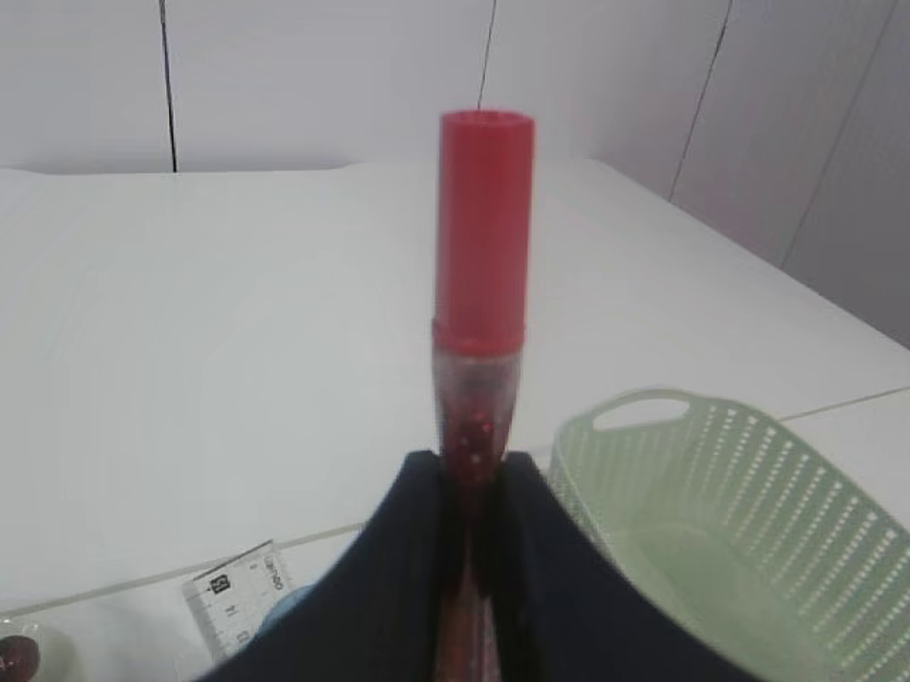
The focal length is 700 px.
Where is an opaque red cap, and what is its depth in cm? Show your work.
Position in the image: (485, 145)
Opposite edges: (478, 356), (488, 111)
Size in pixels = sqrt((488 - 478)^2 + (356 - 111)^2) = 245 px
True size: about 3.3 cm
Distance = focal length * true size / size in pixels = 700 * 3.3 / 245 = 9.4 cm
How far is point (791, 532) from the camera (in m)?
0.41
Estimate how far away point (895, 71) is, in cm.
120.2
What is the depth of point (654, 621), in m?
0.07
